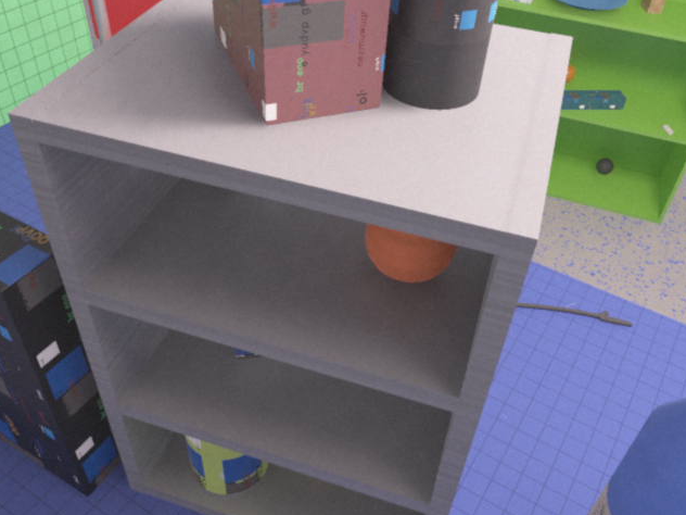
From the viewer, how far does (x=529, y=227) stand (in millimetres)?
317

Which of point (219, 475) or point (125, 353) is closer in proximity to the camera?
point (125, 353)

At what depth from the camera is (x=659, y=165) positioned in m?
2.275

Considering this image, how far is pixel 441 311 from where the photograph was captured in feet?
1.494

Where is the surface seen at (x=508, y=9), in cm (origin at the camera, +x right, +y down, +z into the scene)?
(52.3, -78.3, 212.9)

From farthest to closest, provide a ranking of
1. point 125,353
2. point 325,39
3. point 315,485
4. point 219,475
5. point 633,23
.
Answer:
1. point 633,23
2. point 315,485
3. point 219,475
4. point 125,353
5. point 325,39

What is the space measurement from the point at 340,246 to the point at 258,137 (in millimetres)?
153

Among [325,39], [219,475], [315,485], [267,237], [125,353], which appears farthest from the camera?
[315,485]

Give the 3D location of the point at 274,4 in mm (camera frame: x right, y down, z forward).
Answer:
(-33, -123, 328)

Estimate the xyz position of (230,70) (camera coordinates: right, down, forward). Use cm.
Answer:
(-6.9, -11.6, 41.7)

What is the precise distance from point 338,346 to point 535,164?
0.543 ft

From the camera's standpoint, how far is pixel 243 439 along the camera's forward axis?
1.722ft

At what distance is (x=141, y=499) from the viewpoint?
638 mm

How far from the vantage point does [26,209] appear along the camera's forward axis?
37.03 inches

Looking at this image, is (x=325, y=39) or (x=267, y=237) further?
(x=267, y=237)

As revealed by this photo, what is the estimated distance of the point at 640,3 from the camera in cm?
190.5

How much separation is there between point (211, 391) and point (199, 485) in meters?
0.133

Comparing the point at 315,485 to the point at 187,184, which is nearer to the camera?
the point at 187,184

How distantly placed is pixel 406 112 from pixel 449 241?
9.8cm

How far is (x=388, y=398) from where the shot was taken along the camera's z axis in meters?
0.560

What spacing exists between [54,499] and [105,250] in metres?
0.304

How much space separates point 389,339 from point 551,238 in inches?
68.27

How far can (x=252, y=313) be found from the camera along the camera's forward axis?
446mm
